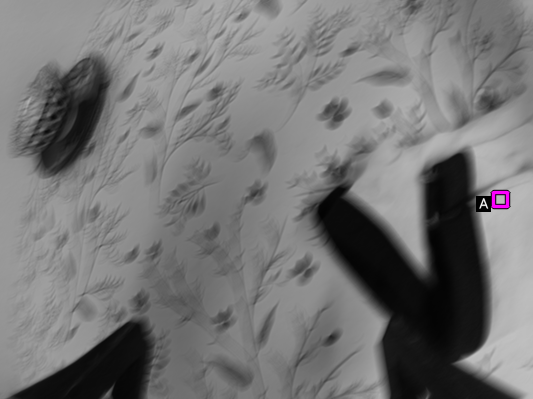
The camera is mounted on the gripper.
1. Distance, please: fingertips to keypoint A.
116 mm
